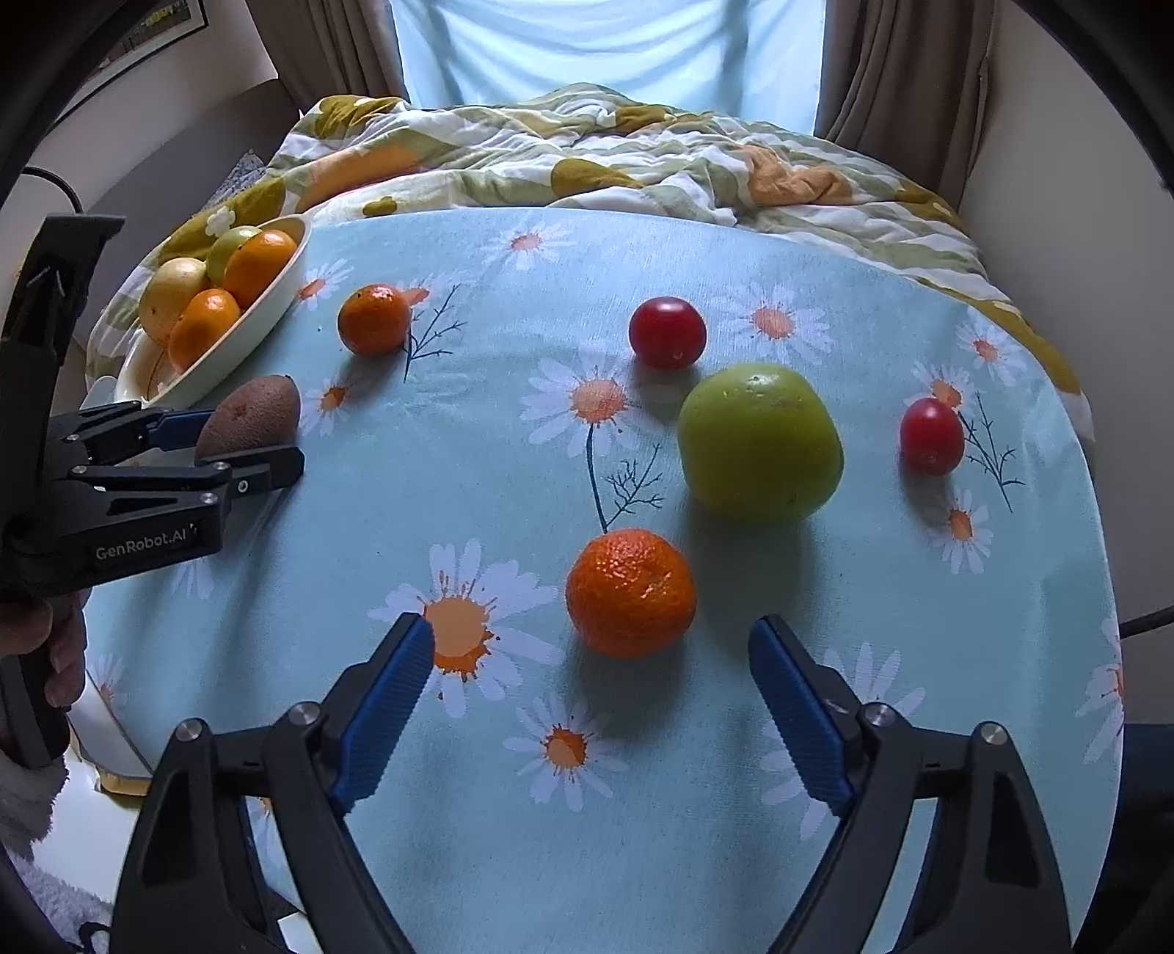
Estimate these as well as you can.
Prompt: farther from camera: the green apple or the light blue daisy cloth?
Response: The light blue daisy cloth is the more distant one.

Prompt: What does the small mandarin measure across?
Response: About 3.5 centimetres, judging by the image.

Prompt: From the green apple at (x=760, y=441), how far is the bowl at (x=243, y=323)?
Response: Looks like 26.1 centimetres.

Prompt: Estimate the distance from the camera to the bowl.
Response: 18.2 centimetres.

